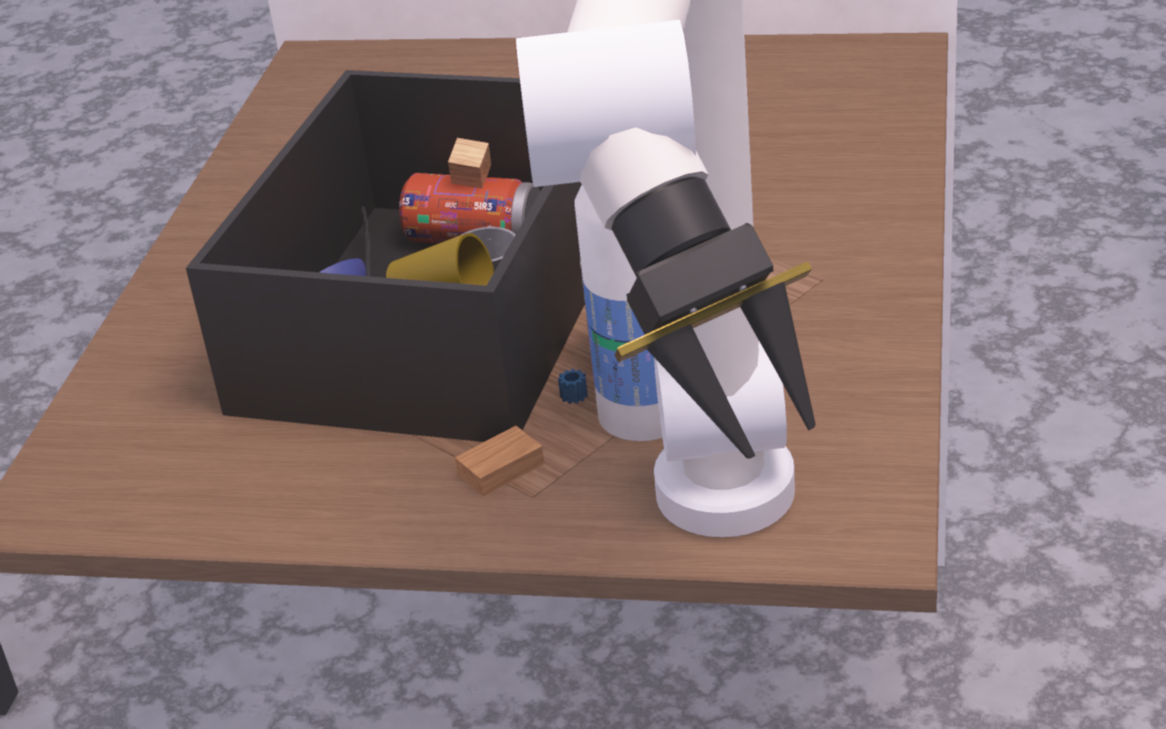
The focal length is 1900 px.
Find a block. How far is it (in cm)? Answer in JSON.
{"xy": [499, 460], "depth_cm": 171.3}
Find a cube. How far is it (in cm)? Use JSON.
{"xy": [469, 163], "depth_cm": 198.4}
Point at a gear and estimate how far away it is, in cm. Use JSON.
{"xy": [572, 386], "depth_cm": 179.9}
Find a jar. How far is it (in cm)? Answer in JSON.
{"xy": [461, 206], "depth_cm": 200.7}
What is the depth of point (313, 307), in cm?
173.4
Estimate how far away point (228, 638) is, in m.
2.90
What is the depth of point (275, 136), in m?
2.32
